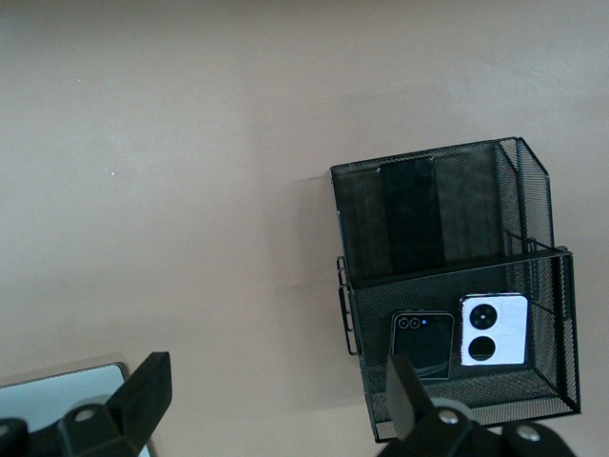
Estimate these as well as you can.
Measured at the fingertips, my distance to the small black phone at (422, 345) is 312 mm.
Compared with the fingertips, the lilac phone at (494, 328) sits off to the side by 233 mm right.
The forward distance from the fingertips along the approach axis to the lilac phone at (494, 328) is 254 mm.
The camera sees the long black slab phone at (410, 214) at a depth of 544 mm.
Pointing the TCP at the long black slab phone at (410, 214) means moving it in the image up.
